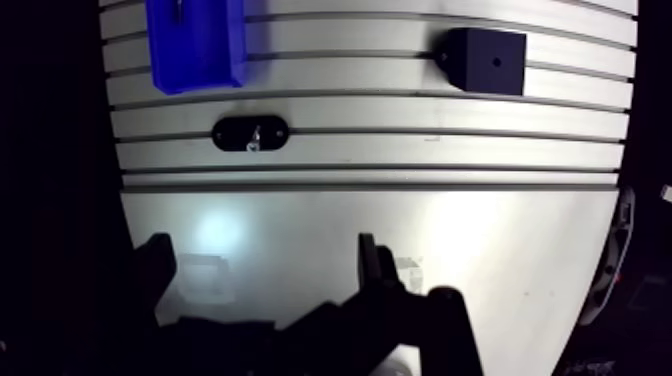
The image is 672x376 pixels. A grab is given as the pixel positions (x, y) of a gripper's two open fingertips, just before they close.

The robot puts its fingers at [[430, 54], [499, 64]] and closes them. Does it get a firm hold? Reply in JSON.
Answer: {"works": false, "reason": "finger_hits_object"}

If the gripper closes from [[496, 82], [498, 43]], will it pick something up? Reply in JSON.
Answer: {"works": false, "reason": "too_narrow"}

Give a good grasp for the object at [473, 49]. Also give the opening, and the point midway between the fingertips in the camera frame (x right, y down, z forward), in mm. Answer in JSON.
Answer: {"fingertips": [[479, 97], [481, 24]], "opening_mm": 90, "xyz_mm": [177, -163, 411]}

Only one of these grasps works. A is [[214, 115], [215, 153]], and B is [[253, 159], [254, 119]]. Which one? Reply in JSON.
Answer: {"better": "B", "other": "slips"}

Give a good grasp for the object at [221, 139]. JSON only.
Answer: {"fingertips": [[233, 105], [237, 161]]}

